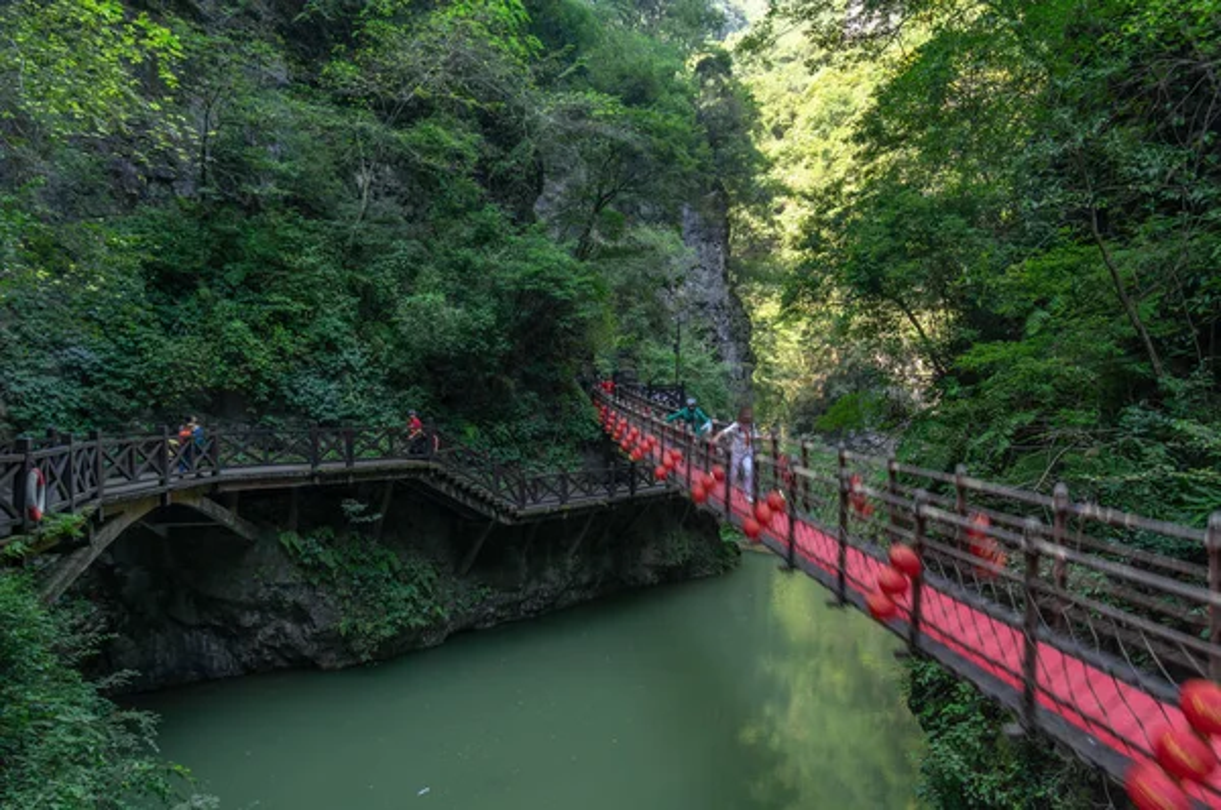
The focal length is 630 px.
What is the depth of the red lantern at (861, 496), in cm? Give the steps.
Edges: (851, 476), (867, 517)
Actual span ≈ 36.8 cm
Span in the image = √((867 − 851)² + (517 − 476)²) = 44 px
Distance = focal length × actual span / span in the image = 630 × 36.8 / 44 = 526.9 cm
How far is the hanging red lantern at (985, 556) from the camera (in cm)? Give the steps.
Edges: (988, 538), (988, 579)
Actual span ≈ 30.4 cm
Span in the image = 579 − 538 = 41 px
Distance = focal length × actual span / span in the image = 630 × 30.4 / 41 = 467.1 cm
